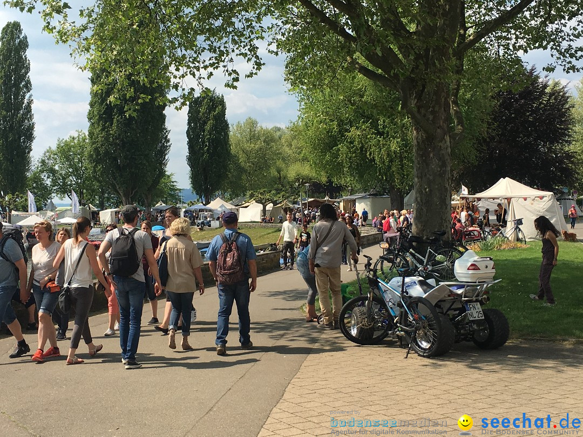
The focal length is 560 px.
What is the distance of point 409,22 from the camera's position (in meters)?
12.6

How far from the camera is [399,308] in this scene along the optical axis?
709 cm

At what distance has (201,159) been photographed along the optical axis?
72.9m

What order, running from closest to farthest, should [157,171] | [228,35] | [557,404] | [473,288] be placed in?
[557,404], [473,288], [228,35], [157,171]

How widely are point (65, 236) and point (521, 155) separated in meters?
39.0

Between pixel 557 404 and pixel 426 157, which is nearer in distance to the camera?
pixel 557 404

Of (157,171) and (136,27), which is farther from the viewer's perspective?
(157,171)

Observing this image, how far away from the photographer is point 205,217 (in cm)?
5853

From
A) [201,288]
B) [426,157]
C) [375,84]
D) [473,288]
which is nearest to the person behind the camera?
[473,288]

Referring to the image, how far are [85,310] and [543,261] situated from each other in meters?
7.38

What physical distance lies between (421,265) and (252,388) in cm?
641

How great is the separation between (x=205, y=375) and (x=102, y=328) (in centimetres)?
370

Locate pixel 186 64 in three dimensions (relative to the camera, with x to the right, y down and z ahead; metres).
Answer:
(-2.30, -3.38, 12.29)

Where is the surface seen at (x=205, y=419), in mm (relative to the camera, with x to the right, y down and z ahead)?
(-714, 1668, 4645)

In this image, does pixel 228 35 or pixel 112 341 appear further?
pixel 228 35

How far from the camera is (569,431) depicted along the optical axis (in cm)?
417

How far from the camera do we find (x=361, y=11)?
9.51m

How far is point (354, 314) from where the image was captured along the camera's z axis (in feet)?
24.4

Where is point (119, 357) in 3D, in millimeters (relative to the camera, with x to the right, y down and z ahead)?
(-2166, 1751, 7055)

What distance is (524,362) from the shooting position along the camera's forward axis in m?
6.34

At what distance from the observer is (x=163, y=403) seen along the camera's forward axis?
5.11 metres

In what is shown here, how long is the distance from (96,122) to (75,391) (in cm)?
5362

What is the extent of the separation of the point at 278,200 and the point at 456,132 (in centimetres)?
5805
